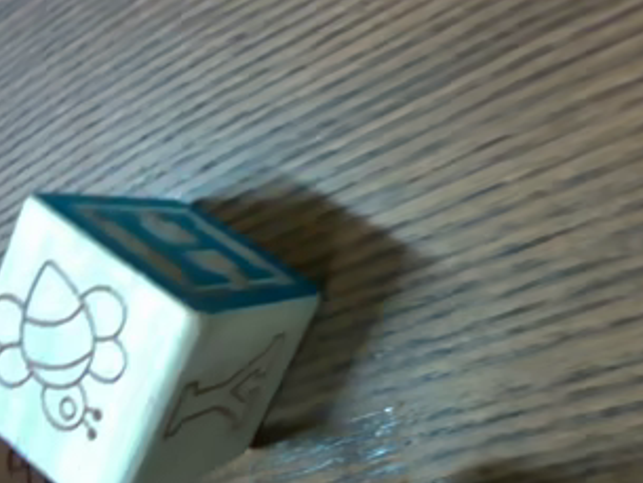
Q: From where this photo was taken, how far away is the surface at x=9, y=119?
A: around 13.8 cm
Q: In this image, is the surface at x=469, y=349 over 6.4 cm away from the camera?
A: yes
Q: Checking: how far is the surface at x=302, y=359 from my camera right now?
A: around 10.8 cm
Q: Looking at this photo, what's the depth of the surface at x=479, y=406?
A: around 9.4 cm
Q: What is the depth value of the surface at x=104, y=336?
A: around 8.6 cm
